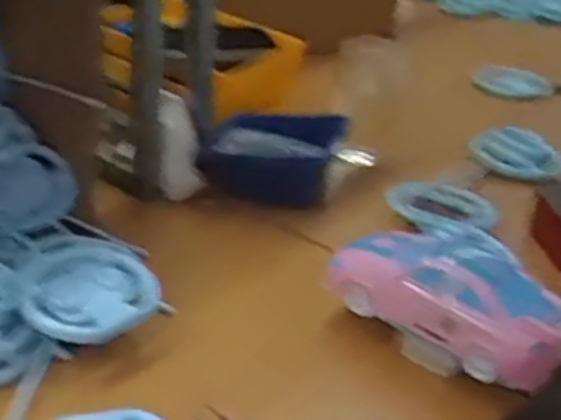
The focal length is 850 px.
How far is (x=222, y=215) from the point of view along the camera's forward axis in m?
0.86

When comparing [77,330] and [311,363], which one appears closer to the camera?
[77,330]

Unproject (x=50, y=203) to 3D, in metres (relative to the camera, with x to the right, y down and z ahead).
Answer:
(-0.209, -0.006, 0.767)

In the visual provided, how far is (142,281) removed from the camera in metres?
0.68

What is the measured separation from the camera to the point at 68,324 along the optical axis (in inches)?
24.82

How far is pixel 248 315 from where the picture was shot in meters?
0.77

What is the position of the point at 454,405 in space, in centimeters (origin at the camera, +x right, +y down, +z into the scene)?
(14.5, 16.3, 71.6)

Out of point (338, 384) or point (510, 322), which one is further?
point (338, 384)

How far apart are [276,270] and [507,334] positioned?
25.6 cm

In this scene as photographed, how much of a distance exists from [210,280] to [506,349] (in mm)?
287

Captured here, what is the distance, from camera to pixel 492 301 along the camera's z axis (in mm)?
607

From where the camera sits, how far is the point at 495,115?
3.801 ft

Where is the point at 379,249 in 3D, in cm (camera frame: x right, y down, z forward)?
(8.0, 3.2, 69.1)

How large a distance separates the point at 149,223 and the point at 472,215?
0.31 m

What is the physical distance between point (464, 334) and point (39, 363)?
1.041 feet

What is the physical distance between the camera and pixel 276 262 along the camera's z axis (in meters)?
0.81

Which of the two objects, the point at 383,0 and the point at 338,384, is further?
the point at 383,0

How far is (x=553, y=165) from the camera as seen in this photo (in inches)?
37.52

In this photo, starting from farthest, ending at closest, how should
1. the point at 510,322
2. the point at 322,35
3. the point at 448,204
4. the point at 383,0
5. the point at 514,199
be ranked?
1. the point at 322,35
2. the point at 383,0
3. the point at 514,199
4. the point at 448,204
5. the point at 510,322

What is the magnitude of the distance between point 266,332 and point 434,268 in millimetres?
187

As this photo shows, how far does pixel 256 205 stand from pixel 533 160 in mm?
313

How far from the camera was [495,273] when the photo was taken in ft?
2.04

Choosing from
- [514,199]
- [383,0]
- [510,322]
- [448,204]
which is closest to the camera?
[510,322]
